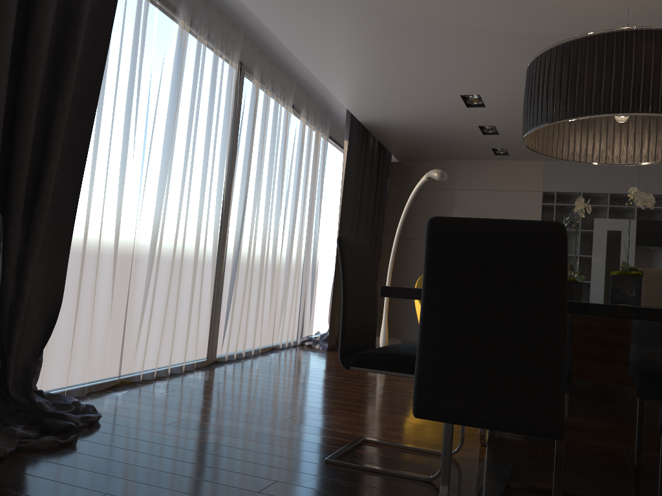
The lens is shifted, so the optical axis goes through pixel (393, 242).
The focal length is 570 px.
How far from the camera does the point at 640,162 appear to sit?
2.63 meters

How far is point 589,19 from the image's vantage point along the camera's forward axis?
3537 millimetres

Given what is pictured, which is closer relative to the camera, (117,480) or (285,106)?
(117,480)

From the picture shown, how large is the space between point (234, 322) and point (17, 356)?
2281 mm

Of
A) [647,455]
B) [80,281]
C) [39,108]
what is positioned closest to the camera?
[647,455]

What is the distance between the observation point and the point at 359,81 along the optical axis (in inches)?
196

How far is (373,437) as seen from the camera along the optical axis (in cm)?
283

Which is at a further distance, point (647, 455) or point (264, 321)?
point (264, 321)

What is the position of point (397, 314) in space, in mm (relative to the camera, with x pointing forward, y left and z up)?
(7901, -50, -1008)

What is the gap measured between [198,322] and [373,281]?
2049 millimetres

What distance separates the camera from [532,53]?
162 inches

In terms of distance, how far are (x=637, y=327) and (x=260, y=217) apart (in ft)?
12.2

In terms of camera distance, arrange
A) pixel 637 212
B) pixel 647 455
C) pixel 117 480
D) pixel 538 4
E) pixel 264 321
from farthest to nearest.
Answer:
pixel 637 212 → pixel 264 321 → pixel 538 4 → pixel 647 455 → pixel 117 480

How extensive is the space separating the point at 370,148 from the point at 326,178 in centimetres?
66

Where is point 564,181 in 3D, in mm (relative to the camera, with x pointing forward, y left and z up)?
(7252, -2183, 773)

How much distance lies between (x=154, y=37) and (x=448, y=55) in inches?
80.7

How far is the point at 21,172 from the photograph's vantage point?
8.17 ft

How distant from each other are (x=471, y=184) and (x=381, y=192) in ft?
4.04

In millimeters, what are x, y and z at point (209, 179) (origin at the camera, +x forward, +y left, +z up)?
(4277, 1382, 475)

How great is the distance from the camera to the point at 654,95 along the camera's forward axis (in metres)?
1.93

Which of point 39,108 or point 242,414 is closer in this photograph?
point 39,108

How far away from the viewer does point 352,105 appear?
18.6 ft

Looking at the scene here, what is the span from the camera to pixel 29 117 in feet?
8.18
